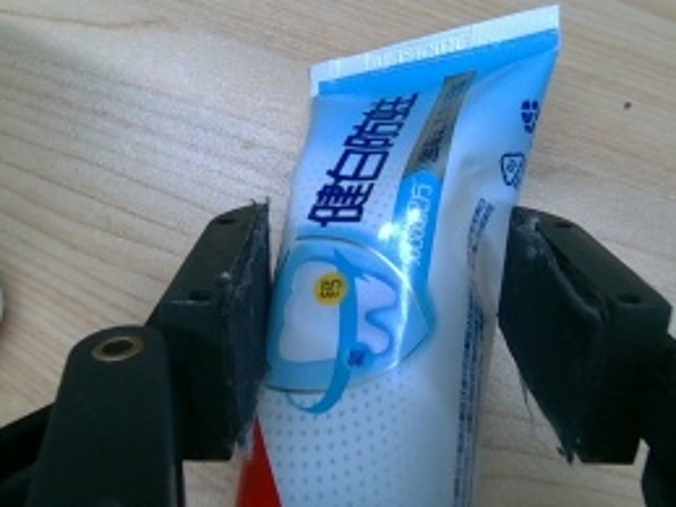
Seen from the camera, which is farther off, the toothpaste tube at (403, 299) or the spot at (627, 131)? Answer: the spot at (627, 131)
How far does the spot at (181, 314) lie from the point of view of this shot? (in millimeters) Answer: 73 mm
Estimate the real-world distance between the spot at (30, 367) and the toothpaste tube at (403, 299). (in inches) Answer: 3.5 in
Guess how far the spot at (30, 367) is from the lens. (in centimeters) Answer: 12.0 cm
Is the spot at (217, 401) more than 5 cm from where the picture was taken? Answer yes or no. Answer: yes
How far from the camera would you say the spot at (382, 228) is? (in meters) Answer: 0.079 m
